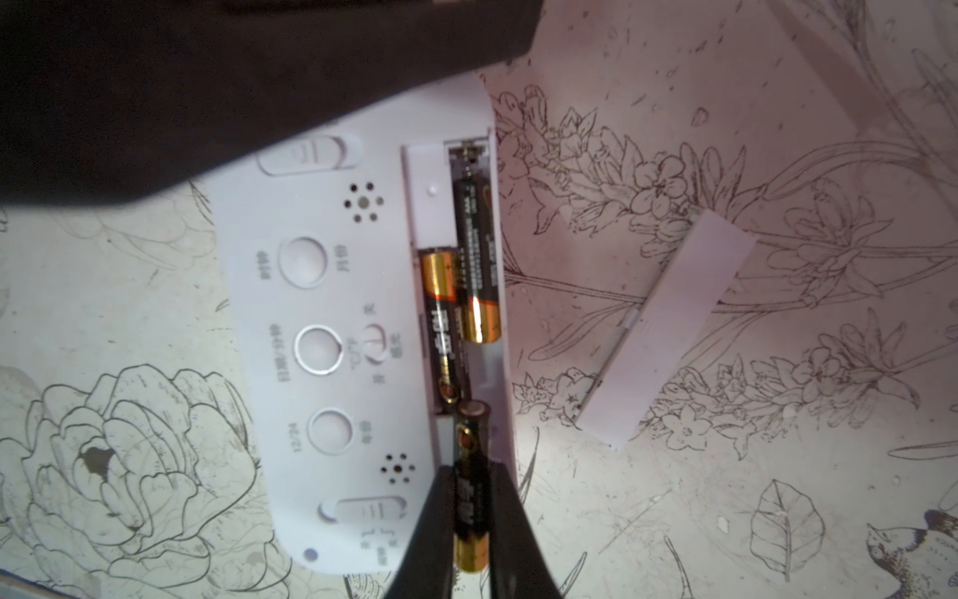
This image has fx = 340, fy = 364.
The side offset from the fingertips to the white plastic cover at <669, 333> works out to seventy-nine millimetres to the right.
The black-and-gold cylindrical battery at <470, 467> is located ten millimetres from the end effector's fingertips.
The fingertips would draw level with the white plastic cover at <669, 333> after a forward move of fifty-three millimetres.
